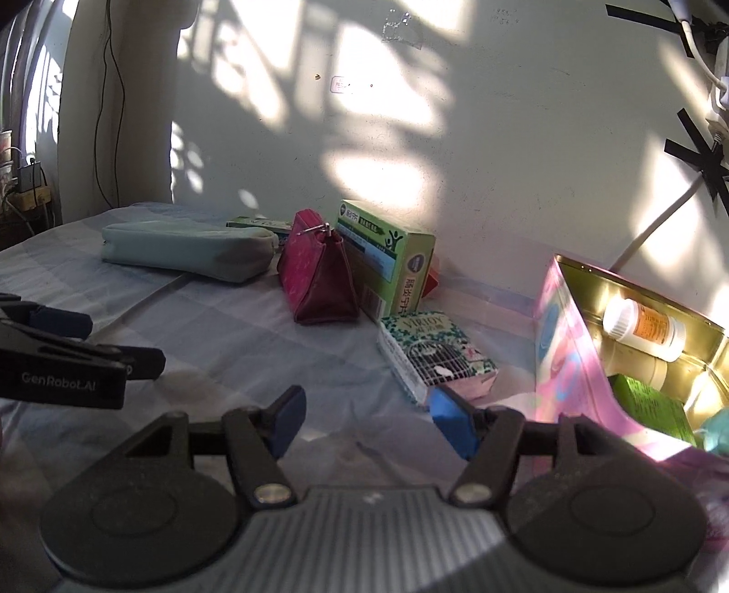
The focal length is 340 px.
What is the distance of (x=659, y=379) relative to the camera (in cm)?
28.4

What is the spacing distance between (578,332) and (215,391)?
21.3 cm

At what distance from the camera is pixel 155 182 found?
53.7 centimetres

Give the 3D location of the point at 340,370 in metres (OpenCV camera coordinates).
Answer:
(-0.021, 0.037, 0.218)

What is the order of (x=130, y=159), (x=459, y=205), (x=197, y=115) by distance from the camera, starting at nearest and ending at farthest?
(x=459, y=205)
(x=197, y=115)
(x=130, y=159)

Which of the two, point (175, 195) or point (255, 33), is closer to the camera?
point (255, 33)

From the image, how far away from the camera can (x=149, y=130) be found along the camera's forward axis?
19.20 inches

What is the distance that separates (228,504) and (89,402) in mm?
95

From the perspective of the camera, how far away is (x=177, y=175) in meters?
0.51

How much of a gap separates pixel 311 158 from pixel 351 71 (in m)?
0.13

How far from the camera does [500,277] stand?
416 mm

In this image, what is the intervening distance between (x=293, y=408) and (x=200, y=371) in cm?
11.4

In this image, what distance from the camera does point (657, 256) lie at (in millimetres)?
323

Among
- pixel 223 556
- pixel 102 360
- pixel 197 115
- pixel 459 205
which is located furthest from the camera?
pixel 197 115

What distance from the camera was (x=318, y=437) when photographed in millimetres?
166

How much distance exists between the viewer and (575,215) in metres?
0.35

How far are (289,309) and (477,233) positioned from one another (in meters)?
0.26

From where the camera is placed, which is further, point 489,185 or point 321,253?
point 489,185

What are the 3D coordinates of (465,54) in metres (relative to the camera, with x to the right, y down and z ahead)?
(0.110, -0.306, 0.305)

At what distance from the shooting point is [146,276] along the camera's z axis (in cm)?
28.3

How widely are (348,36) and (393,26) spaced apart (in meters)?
0.06

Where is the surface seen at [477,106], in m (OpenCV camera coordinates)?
(0.122, -0.242, 0.333)

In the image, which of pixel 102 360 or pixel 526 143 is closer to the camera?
pixel 102 360
